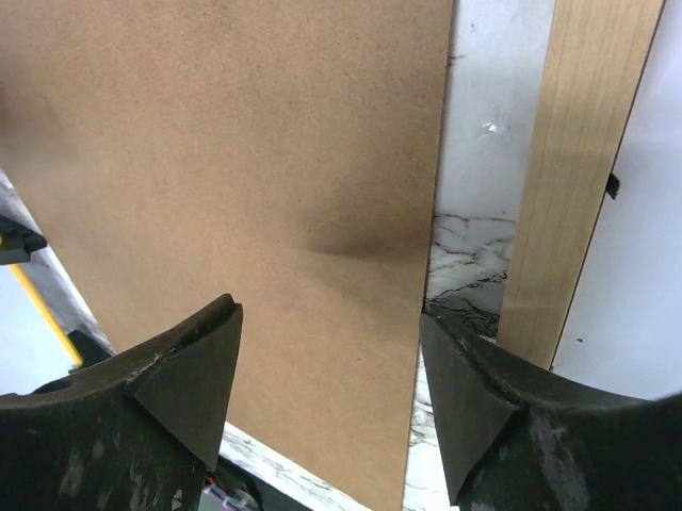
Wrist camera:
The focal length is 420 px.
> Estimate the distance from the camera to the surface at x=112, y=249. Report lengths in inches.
Close to 10.4 inches.
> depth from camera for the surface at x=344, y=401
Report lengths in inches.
That's 8.6 inches.
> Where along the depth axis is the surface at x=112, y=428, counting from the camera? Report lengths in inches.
Its depth is about 2.7 inches.
